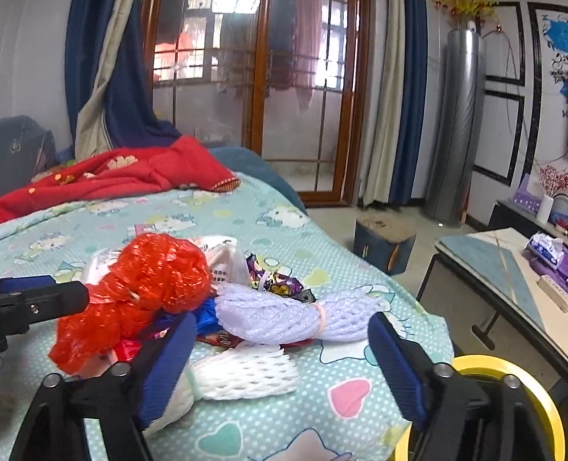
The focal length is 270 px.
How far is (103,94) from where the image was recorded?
1.009 m

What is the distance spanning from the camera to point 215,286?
22.5 cm

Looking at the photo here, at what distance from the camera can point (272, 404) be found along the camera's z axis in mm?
158

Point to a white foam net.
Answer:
[241, 374]

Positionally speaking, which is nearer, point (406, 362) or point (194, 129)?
point (406, 362)

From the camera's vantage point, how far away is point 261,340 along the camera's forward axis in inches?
6.33

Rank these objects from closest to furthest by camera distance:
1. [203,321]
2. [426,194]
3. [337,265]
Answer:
[203,321]
[337,265]
[426,194]

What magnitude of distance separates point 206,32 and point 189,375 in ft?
6.698

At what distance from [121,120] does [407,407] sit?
5.243ft

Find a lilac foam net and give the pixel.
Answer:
[285, 314]

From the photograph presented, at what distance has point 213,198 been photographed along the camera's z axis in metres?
0.550

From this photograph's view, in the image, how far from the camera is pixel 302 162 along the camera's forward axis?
2131 mm

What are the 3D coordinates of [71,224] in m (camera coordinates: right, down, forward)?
(-0.422, -0.019, 0.405)

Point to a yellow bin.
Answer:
[544,400]

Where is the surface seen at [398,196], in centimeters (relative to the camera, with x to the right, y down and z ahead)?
(96.5, -29.4, 210.3)

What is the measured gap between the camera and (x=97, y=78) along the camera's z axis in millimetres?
955

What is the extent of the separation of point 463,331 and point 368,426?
72.9cm

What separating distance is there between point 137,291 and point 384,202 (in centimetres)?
236.5

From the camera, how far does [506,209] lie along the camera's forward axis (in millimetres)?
1355

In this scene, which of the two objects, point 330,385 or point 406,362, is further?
point 330,385
